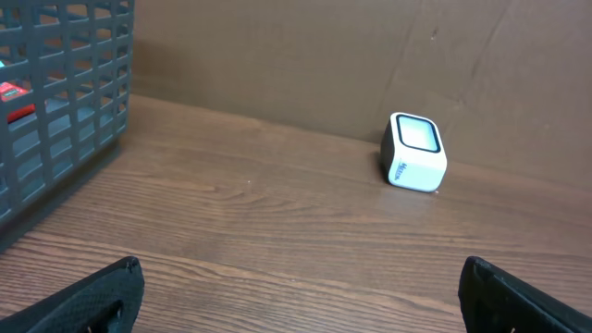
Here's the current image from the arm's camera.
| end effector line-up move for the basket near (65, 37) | 0.19m to the left and 0.06m up |
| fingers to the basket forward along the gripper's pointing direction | 0.20m |
